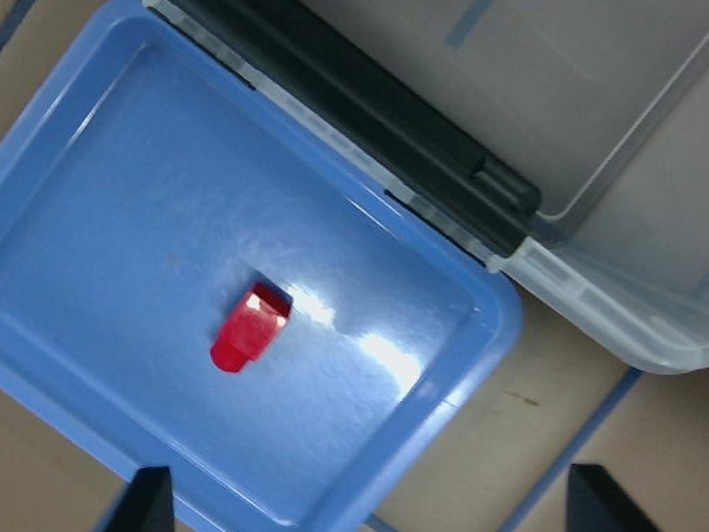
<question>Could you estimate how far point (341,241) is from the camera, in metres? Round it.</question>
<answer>approx. 0.43 metres</answer>
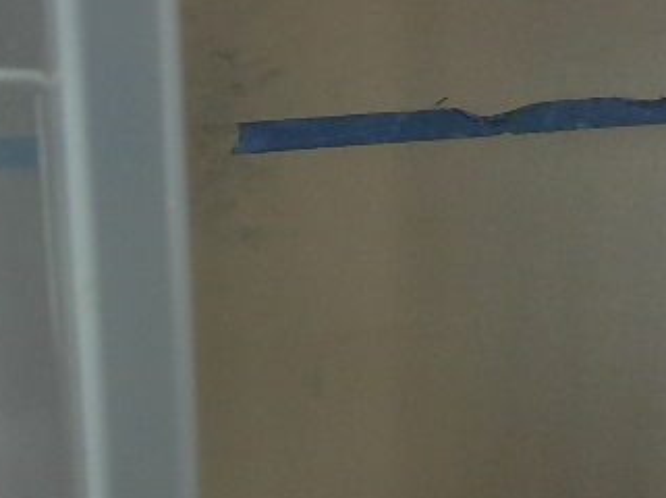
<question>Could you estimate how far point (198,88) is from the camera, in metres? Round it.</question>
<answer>approx. 0.30 metres</answer>
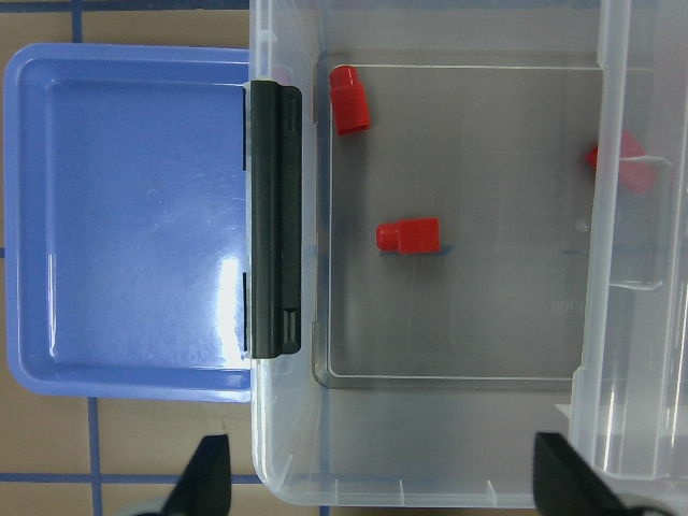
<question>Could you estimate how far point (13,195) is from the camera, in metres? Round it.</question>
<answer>approx. 0.47 metres</answer>
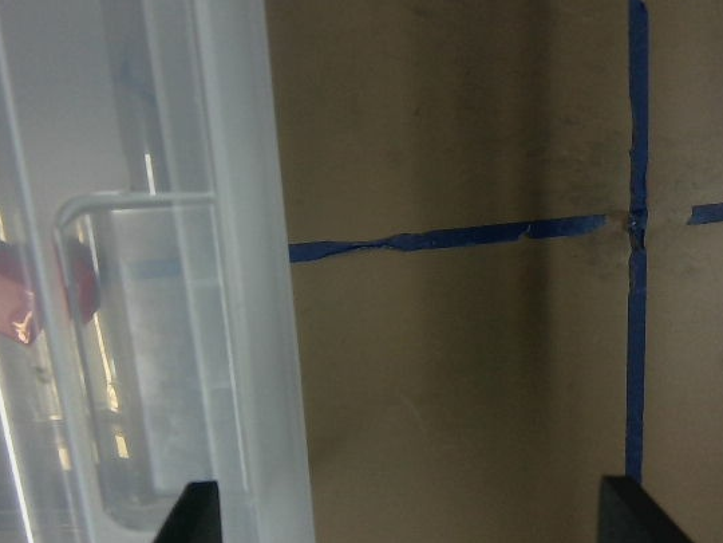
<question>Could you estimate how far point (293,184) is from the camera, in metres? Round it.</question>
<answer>approx. 0.32 metres</answer>
